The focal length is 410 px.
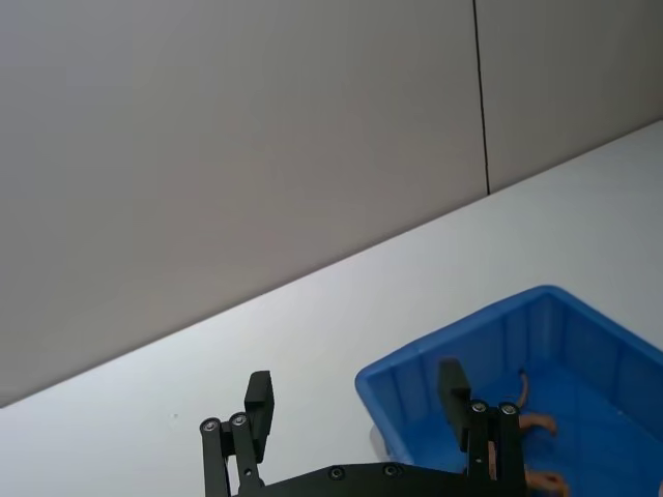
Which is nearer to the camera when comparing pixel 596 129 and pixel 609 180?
pixel 609 180

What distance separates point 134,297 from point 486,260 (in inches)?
16.43

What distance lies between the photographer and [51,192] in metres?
0.395

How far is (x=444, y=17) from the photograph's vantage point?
495 mm

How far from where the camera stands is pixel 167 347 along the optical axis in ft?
1.573

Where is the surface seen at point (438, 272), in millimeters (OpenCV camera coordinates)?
(126, 36, 489)

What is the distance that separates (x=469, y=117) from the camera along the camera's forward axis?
563 millimetres

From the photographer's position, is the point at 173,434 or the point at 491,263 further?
the point at 491,263

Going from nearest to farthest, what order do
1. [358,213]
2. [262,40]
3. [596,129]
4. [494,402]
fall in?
[494,402], [262,40], [358,213], [596,129]

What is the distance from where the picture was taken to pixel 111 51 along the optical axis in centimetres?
37.9

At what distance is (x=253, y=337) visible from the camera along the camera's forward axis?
0.463m

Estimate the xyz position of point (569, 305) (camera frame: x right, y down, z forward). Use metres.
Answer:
(0.174, 0.047, 0.299)

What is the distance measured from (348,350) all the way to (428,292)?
0.118 meters

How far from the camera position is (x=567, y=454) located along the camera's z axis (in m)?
0.272

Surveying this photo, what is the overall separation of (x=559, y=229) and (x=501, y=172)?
148mm

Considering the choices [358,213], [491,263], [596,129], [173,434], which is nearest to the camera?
[173,434]

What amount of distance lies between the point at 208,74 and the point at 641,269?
49.0 centimetres

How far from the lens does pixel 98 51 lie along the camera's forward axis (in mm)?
375

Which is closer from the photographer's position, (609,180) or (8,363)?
(8,363)

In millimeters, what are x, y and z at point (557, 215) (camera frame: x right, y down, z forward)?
(298, -35, 538)

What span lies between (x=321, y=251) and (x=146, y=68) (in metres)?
0.292

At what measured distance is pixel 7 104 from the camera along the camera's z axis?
1.176ft

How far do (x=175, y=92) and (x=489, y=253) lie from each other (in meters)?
0.399
